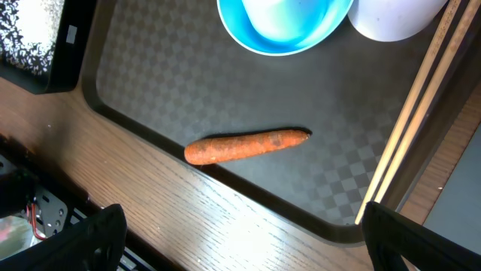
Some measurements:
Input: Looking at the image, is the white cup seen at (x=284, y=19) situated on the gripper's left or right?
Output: right
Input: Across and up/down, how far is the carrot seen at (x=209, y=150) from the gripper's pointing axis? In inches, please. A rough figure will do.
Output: left by 1 inch / down by 2 inches
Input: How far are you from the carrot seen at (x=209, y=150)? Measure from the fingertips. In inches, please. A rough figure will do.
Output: approx. 7 inches
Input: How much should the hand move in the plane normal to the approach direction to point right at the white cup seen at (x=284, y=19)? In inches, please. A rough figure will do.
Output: right by 1 inch / up by 3 inches
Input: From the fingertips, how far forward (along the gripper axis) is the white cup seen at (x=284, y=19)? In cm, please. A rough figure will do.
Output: approx. 15 centimeters
